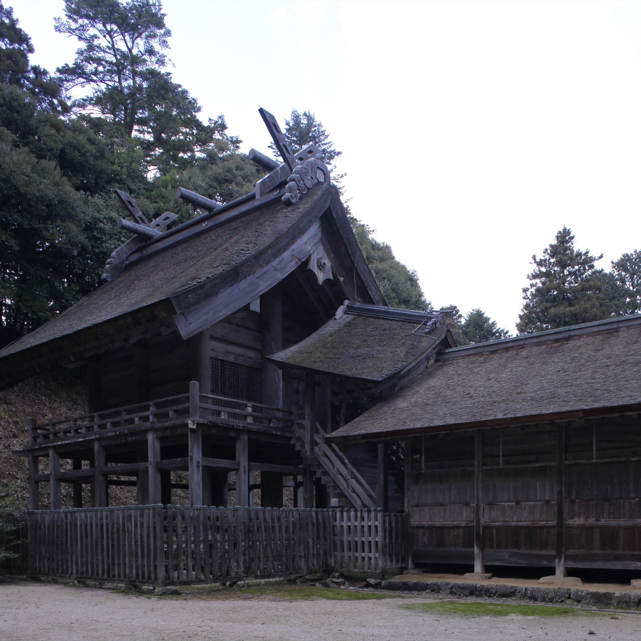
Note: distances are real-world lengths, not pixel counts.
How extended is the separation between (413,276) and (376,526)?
3844 cm

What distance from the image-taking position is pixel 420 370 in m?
16.9

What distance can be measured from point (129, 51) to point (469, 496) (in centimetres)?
5372

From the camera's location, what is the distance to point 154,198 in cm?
3978

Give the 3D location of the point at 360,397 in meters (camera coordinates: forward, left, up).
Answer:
(17.80, -1.06, -2.03)

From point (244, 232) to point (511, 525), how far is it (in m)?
11.9

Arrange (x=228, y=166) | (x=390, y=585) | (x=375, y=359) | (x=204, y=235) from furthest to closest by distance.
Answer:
(x=228, y=166) > (x=204, y=235) > (x=375, y=359) > (x=390, y=585)

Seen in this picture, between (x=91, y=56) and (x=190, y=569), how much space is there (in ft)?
176

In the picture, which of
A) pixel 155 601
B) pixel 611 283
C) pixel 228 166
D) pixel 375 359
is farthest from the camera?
pixel 611 283

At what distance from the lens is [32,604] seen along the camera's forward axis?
411 inches

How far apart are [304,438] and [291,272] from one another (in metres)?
5.26

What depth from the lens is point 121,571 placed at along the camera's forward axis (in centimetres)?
1227

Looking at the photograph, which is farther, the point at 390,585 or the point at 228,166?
the point at 228,166

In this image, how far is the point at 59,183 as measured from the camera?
27984 mm

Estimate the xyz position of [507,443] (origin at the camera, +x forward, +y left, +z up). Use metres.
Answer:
(13.38, -3.69, -2.43)

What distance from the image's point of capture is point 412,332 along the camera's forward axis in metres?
17.8

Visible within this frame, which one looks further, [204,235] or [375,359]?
[204,235]

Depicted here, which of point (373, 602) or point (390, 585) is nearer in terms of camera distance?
point (373, 602)

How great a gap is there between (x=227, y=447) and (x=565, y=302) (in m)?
33.2

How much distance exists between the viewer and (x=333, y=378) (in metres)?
16.6

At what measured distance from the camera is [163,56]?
2248 inches

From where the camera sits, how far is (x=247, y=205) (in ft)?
74.7

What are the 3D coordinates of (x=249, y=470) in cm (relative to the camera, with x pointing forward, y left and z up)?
(2020, 211, -449)
